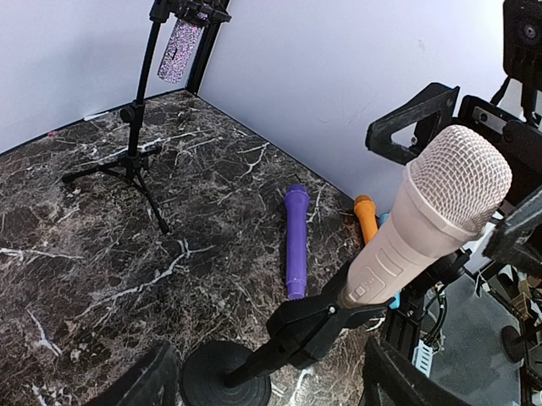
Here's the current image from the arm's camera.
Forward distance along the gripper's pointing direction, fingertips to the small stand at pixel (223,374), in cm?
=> 13.1 cm.
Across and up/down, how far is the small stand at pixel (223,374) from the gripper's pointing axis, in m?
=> Left: 0.051 m, down: 0.219 m.
